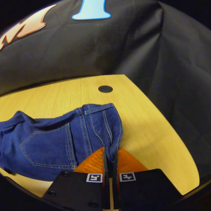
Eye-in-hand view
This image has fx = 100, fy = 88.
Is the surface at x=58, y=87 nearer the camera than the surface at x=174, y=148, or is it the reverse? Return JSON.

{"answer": "surface at x=174, y=148"}

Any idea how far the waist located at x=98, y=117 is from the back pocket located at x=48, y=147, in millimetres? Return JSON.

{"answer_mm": 133}

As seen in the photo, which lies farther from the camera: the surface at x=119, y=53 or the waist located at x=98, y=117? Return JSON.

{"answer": "surface at x=119, y=53"}

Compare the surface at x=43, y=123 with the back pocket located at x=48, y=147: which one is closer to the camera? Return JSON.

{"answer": "back pocket located at x=48, y=147"}

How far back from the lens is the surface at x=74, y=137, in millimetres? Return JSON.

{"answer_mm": 170}

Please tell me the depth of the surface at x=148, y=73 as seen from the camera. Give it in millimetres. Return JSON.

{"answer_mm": 484}

